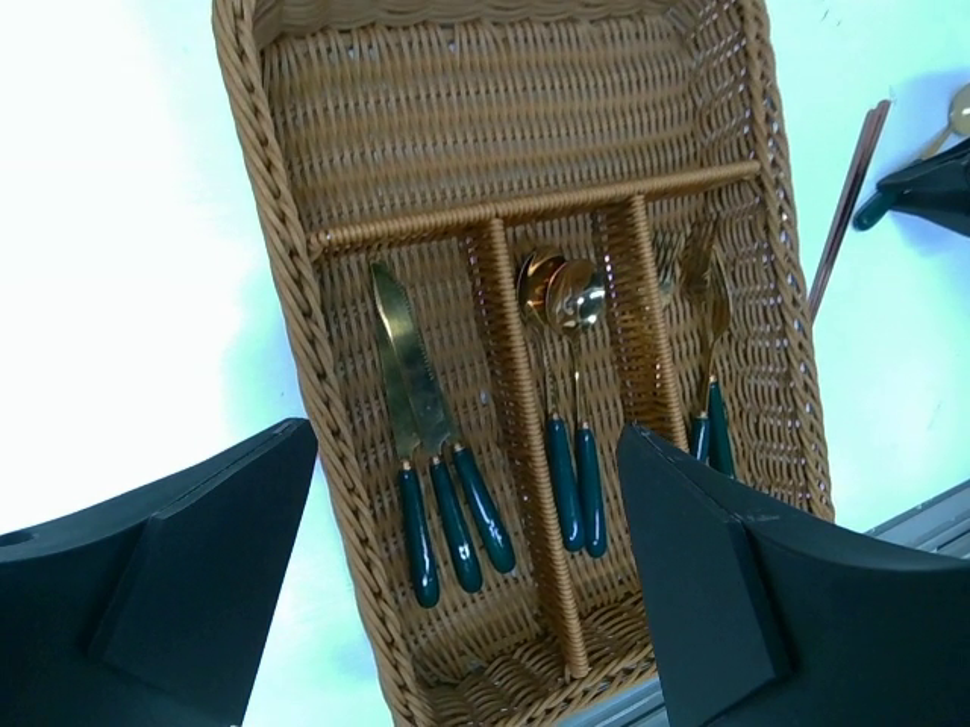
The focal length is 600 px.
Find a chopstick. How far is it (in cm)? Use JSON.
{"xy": [876, 114], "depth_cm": 45.2}
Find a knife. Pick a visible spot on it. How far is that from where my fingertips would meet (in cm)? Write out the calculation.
Where the fingertips would meet: at (460, 435), depth ≈ 14.9 cm
Knife: at (440, 435), depth ≈ 33.0 cm
Ahead = object depth - fingertip depth = 33.0 - 14.9 = 18.1 cm
Right of the fingertips ≈ -1.9 cm
Down from the fingertips ≈ 2.0 cm
Total distance = sqrt(ahead^2 + right^2 + down^2) = sqrt(18.1^2 + (-1.9)^2 + 2.0^2) = 18.3 cm
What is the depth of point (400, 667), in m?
0.286
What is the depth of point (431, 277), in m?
0.334
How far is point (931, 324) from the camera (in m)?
0.490
